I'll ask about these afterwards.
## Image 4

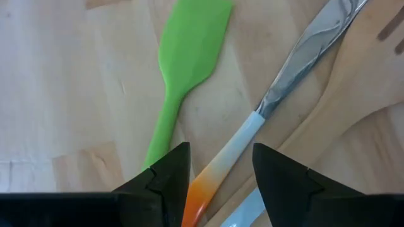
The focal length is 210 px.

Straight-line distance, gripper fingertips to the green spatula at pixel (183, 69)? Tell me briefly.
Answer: roughly 2.3 in
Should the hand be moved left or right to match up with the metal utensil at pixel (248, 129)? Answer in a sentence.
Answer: I'd say right.
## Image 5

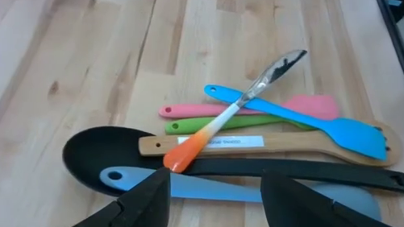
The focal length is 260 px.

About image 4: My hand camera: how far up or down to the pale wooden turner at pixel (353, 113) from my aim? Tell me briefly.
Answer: Estimate: 0.5 in up.
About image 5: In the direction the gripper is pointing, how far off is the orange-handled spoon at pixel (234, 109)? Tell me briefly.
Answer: 7.2 in forward.
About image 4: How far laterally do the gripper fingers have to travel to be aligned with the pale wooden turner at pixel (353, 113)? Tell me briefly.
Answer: About 3.3 in right, I think.
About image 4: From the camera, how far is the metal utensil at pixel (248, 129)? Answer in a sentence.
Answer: Its depth is about 5.1 in.
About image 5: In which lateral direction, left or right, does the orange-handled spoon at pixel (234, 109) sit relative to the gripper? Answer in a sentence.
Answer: The answer is right.
